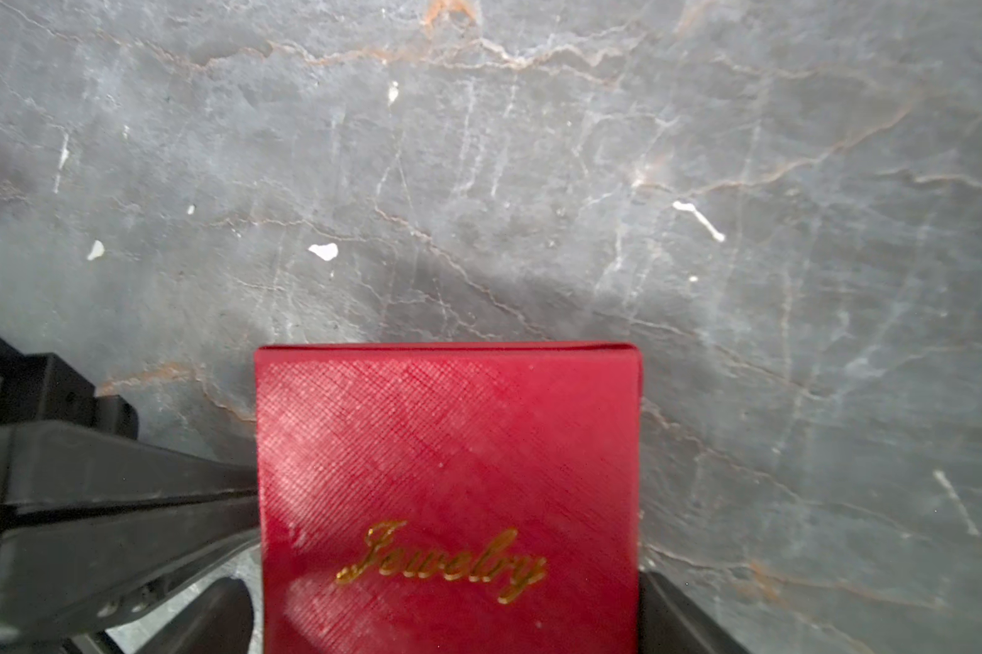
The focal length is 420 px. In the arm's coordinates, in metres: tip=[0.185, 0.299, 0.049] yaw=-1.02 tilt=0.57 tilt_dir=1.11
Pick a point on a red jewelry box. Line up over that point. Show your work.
Red jewelry box: pixel (447, 477)
Spot straight below the gripper: (439, 595)
Offset right in the picture ≈ 0.003 m
Offset up in the picture ≈ 0.026 m
Picture right, in the arm's axes = (cos(yaw), sin(yaw)) = (cos(-1.02), sin(-1.02)) = (0.523, -0.852)
Picture up, in the arm's axes = (-sin(yaw), cos(yaw)) = (0.852, 0.523)
Move = offset right × picture right + offset up × picture up = 0.003 × (0.523, -0.852) + 0.026 × (0.852, 0.523) = (0.024, 0.011) m
Goal = tip + move = (0.185, 0.299) + (0.024, 0.011) = (0.209, 0.310) m
Distance to move = √(0.024² + 0.011²) = 0.026 m
Lined up already (within 0.02 m)? 0.026 ≥ 0.02, so no
